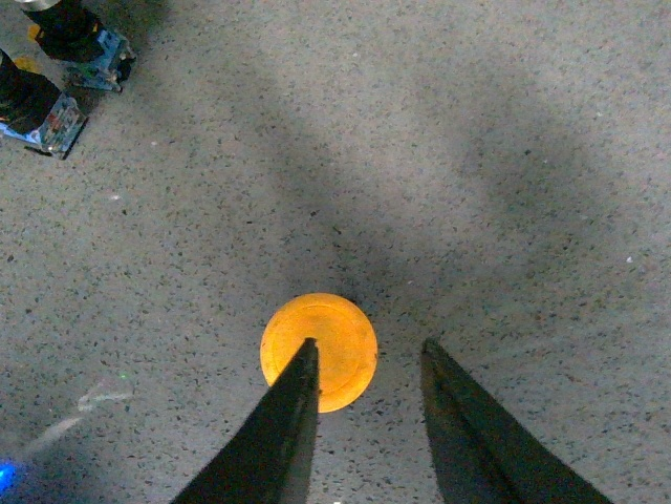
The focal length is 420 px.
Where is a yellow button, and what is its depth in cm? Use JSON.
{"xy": [325, 317], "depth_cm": 13.8}
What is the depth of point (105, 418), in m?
0.195
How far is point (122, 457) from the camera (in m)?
0.190
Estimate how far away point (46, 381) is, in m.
0.202
